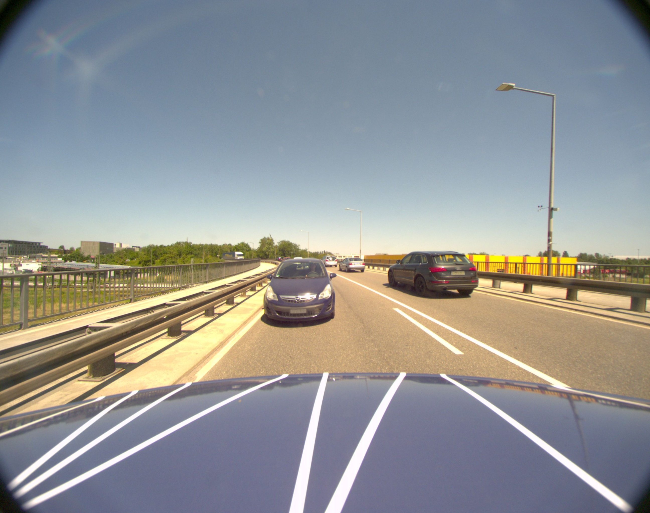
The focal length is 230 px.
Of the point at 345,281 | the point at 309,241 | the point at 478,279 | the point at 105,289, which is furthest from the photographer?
the point at 309,241

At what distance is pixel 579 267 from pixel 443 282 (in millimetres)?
6367

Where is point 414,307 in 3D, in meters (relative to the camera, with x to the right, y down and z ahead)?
(2.72, 1.51, 7.04)

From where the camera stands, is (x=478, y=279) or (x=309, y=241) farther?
(x=309, y=241)

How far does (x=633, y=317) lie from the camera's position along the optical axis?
17.2ft

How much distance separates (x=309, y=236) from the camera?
64171 millimetres

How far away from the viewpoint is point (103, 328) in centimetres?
471

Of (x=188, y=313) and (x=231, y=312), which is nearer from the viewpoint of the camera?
(x=188, y=313)

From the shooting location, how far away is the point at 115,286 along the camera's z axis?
5.90m

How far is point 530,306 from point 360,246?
28784 millimetres

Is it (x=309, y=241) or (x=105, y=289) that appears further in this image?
(x=309, y=241)

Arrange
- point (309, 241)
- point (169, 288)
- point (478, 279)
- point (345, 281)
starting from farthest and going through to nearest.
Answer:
point (309, 241) → point (345, 281) → point (169, 288) → point (478, 279)

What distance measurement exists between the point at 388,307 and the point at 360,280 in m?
7.79

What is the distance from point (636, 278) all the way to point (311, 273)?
10.1m

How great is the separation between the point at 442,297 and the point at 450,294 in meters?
0.28

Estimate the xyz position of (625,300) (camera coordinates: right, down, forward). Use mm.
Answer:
(6885, 944, 5254)

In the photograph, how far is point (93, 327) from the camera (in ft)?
15.7

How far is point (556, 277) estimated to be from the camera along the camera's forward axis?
9.44 m

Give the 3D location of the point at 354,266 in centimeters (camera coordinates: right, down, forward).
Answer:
(247, 62, 1977)

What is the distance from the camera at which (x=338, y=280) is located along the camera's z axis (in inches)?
596

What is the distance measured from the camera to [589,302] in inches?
279

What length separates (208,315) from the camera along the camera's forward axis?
463 centimetres

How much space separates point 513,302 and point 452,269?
254cm
